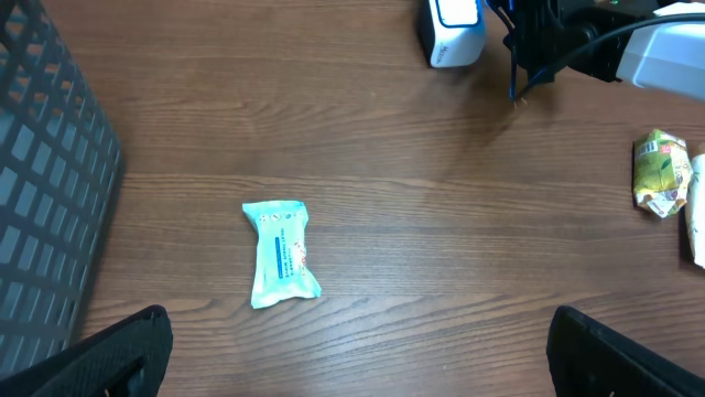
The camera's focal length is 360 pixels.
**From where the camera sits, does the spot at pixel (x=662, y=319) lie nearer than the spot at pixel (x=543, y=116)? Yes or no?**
Yes.

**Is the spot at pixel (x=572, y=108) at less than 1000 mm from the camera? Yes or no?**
Yes.

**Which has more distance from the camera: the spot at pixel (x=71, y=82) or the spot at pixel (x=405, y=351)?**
spot at pixel (x=405, y=351)

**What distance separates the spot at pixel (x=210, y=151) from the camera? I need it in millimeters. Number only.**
488

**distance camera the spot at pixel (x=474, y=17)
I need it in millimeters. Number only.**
562

